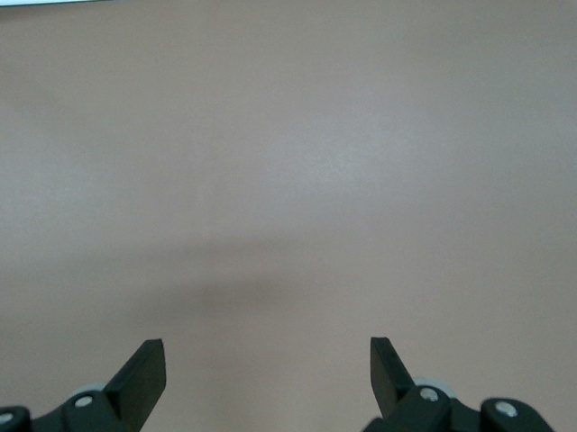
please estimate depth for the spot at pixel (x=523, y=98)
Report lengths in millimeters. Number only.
608
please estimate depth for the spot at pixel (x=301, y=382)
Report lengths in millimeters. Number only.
656
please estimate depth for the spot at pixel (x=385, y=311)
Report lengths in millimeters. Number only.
642
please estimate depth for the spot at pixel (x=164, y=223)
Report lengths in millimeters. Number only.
638
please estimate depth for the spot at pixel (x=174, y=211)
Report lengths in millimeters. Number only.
636
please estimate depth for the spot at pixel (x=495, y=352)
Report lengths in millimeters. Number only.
644
